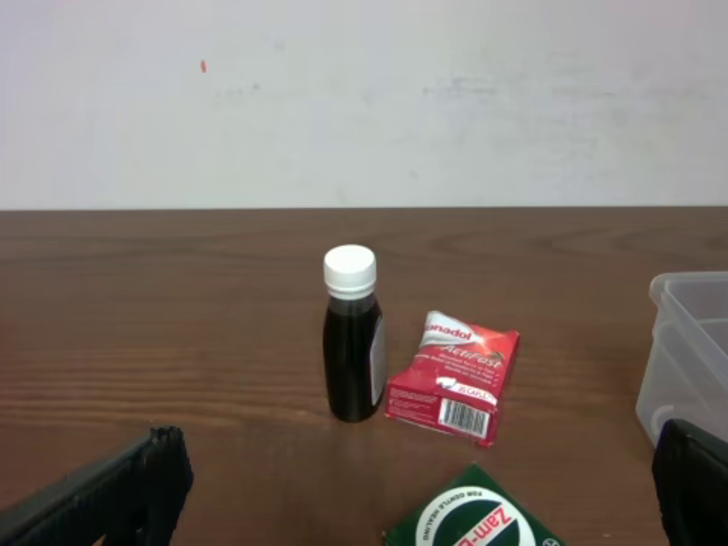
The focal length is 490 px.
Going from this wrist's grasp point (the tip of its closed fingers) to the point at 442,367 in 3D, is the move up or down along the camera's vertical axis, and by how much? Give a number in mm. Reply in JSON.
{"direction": "down", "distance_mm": 26}

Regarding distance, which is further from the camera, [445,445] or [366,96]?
[366,96]

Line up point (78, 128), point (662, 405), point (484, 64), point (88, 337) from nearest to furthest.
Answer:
point (662, 405)
point (88, 337)
point (484, 64)
point (78, 128)

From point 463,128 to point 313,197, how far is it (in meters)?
0.200

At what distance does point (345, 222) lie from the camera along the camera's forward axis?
592 mm

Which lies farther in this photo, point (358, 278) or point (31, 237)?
point (31, 237)

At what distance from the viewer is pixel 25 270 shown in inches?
20.61

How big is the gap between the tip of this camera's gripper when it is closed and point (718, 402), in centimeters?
20.6

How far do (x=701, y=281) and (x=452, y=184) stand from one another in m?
0.352

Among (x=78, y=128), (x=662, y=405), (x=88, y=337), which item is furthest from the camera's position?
(x=78, y=128)

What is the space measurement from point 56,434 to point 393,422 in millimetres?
216

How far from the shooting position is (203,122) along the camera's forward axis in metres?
0.578

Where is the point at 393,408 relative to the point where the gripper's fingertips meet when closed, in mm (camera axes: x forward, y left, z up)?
(225, -12, -54)

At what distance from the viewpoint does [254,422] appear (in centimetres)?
33.0

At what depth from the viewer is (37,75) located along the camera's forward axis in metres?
0.563

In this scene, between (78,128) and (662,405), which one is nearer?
(662,405)

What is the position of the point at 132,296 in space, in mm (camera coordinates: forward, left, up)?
(473, 211, -22)

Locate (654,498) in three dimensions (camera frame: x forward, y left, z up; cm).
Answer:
(26.0, -16.3, -12.7)

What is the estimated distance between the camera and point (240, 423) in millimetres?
329

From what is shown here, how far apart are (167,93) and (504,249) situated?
40.7cm

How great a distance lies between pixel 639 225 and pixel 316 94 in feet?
1.314

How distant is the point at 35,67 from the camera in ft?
1.834

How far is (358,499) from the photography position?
0.276 meters

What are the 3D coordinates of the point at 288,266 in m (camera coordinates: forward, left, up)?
(0.507, 0.074, 0.007)

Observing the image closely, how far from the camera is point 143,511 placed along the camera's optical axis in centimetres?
8.5

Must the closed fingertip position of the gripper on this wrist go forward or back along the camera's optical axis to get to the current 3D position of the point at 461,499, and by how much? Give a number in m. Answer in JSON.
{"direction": "forward", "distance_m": 0.146}

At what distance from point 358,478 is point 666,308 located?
200mm
